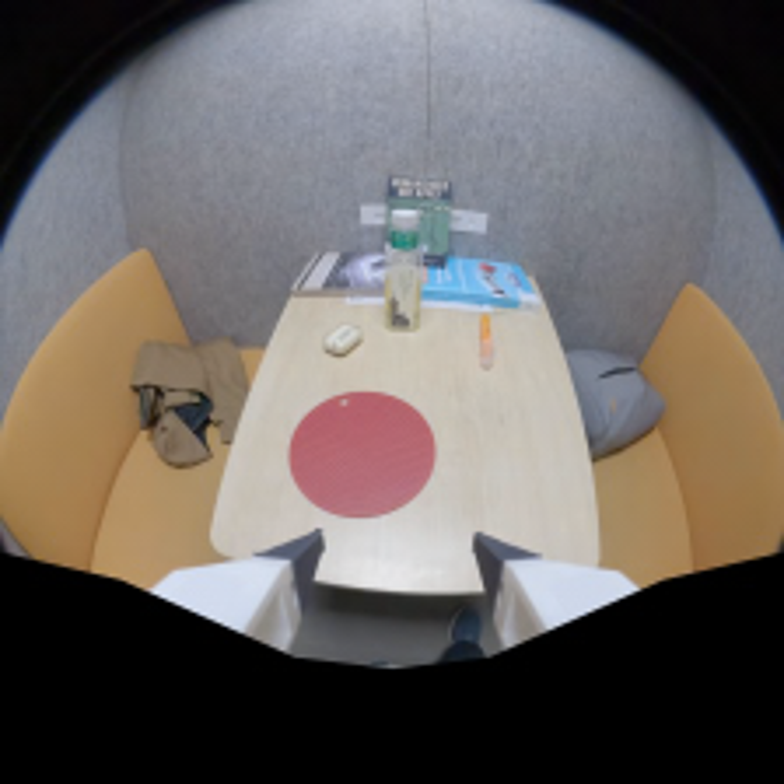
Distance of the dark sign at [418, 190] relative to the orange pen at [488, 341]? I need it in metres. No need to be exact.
Somewhere around 0.38 metres.
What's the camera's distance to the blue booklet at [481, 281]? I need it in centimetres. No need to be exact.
60 centimetres from the camera.
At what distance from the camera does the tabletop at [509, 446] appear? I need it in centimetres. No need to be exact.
Maybe 36 centimetres.
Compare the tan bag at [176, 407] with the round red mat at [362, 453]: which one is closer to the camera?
The nearer one is the round red mat.
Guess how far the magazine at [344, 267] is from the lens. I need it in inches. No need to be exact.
Close to 25 inches.
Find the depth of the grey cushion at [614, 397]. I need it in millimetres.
That's 582 millimetres.
